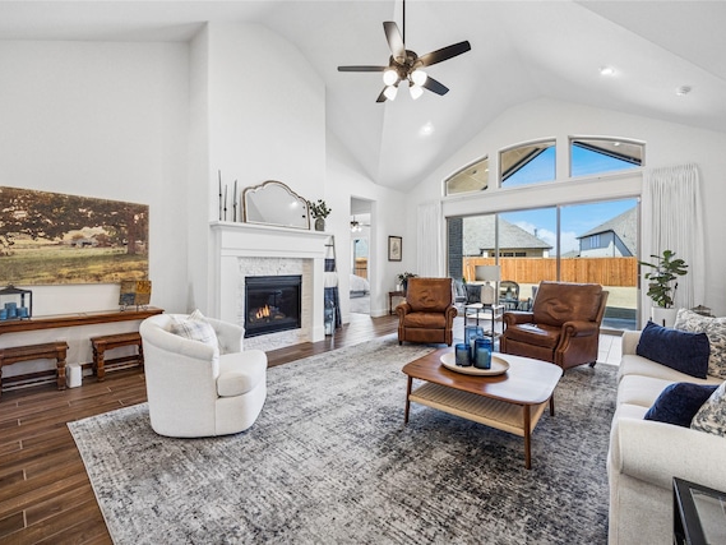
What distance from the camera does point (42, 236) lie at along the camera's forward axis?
10.8ft

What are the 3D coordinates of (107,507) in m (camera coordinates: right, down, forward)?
(-1.25, 1.15, 1.63)

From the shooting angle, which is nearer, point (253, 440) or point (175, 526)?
point (175, 526)

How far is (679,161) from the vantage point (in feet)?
16.4

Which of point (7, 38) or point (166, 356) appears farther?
point (7, 38)

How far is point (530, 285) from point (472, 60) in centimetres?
426

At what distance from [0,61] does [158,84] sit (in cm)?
135

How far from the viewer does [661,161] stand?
16.9 ft

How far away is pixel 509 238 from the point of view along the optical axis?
7.01 metres

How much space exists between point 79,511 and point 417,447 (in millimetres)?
1822

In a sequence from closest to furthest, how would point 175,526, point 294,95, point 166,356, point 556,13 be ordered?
1. point 175,526
2. point 166,356
3. point 556,13
4. point 294,95

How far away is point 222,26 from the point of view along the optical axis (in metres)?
4.18

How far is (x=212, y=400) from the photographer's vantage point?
88.4 inches

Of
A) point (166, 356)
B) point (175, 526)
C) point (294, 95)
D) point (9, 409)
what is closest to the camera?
point (175, 526)

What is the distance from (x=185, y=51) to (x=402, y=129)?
356cm

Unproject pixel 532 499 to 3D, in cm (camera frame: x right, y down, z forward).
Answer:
(86, 116, 169)

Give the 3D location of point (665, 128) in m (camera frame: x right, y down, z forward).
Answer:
(4.66, -2.22, 5.11)

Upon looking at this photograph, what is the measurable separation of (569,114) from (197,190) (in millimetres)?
6400

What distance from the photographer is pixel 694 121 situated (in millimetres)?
4667

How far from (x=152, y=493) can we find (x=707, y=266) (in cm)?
694

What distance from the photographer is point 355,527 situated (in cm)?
151

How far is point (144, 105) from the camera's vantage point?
3.97m

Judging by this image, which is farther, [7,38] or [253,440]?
[7,38]
